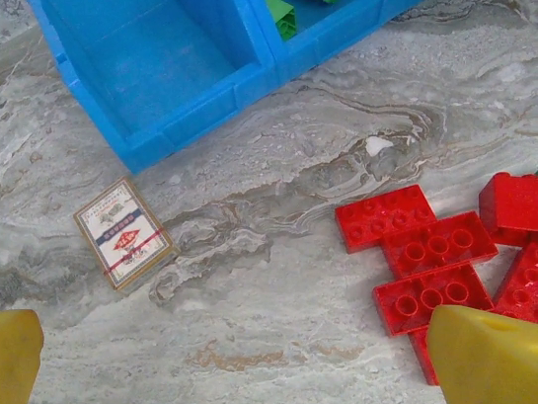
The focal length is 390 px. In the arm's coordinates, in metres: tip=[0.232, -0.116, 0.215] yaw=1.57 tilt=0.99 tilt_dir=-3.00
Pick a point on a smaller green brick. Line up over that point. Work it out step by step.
Smaller green brick: pixel (282, 11)
Going straight down, the gripper lands at: (297, 380)
Offset right in the picture ≈ 0.018 m, ignoring height (the point only appears left of the landing spot because of the viewpoint)
Offset up in the picture ≈ 0.318 m
Picture right, in the arm's axes = (cos(yaw), sin(yaw)) = (cos(1.57), sin(1.57)) = (0.001, 1.000)
Picture up, in the arm's axes = (-sin(yaw), cos(yaw)) = (-1.000, 0.001)
Move = offset right * picture right + offset up * picture up = 0.018 * (0.001, 1.000) + 0.318 * (-1.000, 0.001) = (-0.318, 0.018) m
Target = tip + move = (0.232, -0.116) + (-0.318, 0.018) = (-0.086, -0.098) m
Length of the move = sqrt((-0.318)^2 + 0.018^2) = 0.319 m
Lined up to begin with (within 0.02 m)? 0.319 >= 0.02, so no
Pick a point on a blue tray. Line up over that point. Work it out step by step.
Blue tray: pixel (164, 40)
Going straight down, the gripper lands at: (297, 380)
Offset right in the picture ≈ -0.119 m
Offset up in the picture ≈ 0.351 m
Picture right, in the arm's axes = (cos(yaw), sin(yaw)) = (cos(1.57), sin(1.57)) = (0.001, 1.000)
Picture up, in the arm's axes = (-sin(yaw), cos(yaw)) = (-1.000, 0.001)
Move = offset right * picture right + offset up * picture up = -0.119 * (0.001, 1.000) + 0.351 * (-1.000, 0.001) = (-0.351, -0.119) m
Target = tip + move = (0.232, -0.116) + (-0.351, -0.119) = (-0.119, -0.235) m
Length of the move = sqrt((-0.351)^2 + (-0.119)^2) = 0.371 m
Lined up to begin with (within 0.02 m)? 0.371 >= 0.02, so no
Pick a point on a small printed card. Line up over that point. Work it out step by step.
Small printed card: pixel (130, 243)
Going straight down, the gripper lands at: (297, 380)
Offset right in the picture ≈ -0.125 m
Offset up in the picture ≈ 0.102 m
Picture right, in the arm's axes = (cos(yaw), sin(yaw)) = (cos(1.57), sin(1.57)) = (0.001, 1.000)
Picture up, in the arm's axes = (-sin(yaw), cos(yaw)) = (-1.000, 0.001)
Move = offset right * picture right + offset up * picture up = -0.125 * (0.001, 1.000) + 0.102 * (-1.000, 0.001) = (-0.102, -0.125) m
Target = tip + move = (0.232, -0.116) + (-0.102, -0.125) = (0.130, -0.241) m
Length of the move = sqrt((-0.102)^2 + (-0.125)^2) = 0.161 m
Lined up to begin with (within 0.02 m)? 0.161 >= 0.02, so no
